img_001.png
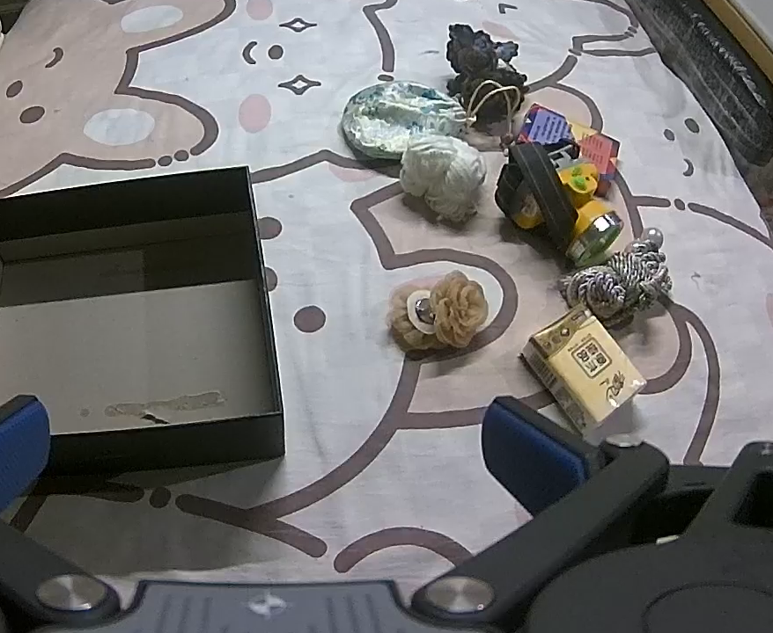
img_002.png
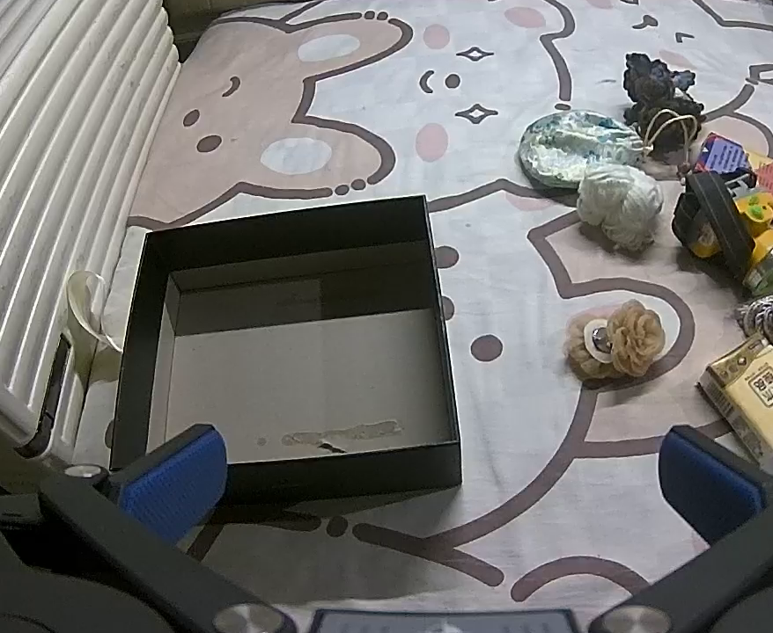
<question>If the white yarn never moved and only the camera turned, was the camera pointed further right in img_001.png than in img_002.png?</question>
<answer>Yes.</answer>
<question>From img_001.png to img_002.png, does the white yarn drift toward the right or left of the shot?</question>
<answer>Right.</answer>
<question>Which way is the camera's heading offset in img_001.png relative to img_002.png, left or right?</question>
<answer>Right.</answer>
